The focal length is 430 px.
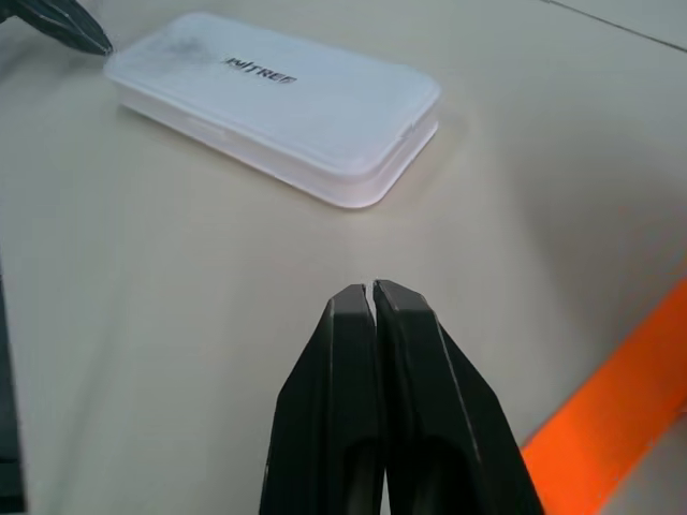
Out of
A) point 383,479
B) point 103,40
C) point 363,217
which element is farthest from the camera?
point 103,40

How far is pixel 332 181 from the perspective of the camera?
176 mm

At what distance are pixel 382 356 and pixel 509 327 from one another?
9.2 centimetres

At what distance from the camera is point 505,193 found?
183mm

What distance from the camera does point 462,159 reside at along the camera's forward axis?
7.82 inches

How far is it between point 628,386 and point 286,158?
149mm

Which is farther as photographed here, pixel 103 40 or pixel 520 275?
pixel 103 40

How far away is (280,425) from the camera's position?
6.0cm

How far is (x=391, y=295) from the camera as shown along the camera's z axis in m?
0.08

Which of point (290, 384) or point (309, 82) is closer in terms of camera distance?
point (290, 384)

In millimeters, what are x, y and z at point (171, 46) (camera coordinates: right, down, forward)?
(-93, -118, 234)

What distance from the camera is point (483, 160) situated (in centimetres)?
19.7

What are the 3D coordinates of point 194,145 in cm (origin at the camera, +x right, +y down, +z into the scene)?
(-7.5, -5.9, 22.2)

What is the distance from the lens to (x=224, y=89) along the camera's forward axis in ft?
0.67

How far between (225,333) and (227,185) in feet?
0.26

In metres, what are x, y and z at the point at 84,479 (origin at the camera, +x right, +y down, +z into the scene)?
(-0.084, 0.074, 0.139)

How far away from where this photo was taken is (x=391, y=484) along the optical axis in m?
0.07

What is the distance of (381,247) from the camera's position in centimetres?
17.5

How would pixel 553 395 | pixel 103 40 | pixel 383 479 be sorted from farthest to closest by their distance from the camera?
pixel 103 40 > pixel 553 395 > pixel 383 479

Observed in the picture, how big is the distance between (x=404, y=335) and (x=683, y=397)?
0.11m

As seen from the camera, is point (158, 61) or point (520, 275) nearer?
point (520, 275)

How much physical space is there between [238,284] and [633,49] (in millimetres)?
250
